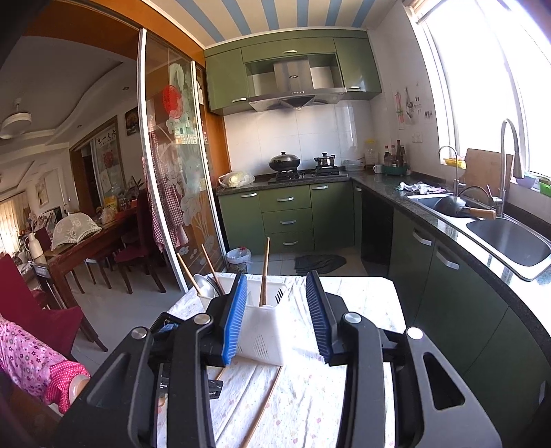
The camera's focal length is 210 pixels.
Estimate how far from the lens pixel (106, 337) is.
roughly 3.9 ft

Tell me the distance from the viewpoint to pixel (302, 302).
roughly 1.6 ft

is the camera less than 10 ft away from pixel (180, 252)
yes

